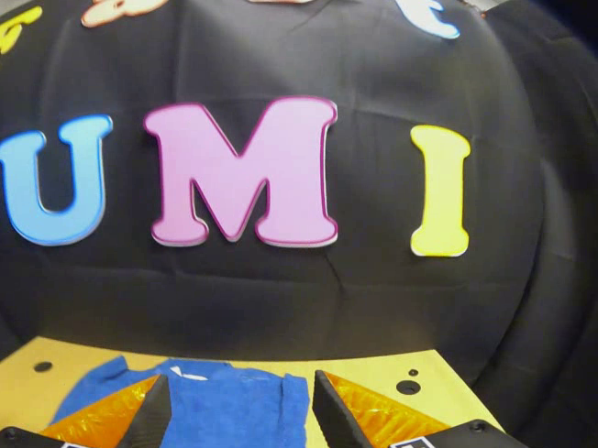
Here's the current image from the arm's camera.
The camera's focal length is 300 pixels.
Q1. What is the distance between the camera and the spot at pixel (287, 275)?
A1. about 56.3 cm

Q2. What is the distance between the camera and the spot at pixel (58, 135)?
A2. about 45.5 cm

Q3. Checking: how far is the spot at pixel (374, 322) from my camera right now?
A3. about 60.9 cm

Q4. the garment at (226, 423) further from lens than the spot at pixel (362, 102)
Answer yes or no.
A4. no

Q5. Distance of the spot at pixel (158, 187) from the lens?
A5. about 51.0 cm

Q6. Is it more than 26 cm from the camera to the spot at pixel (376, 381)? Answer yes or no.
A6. yes

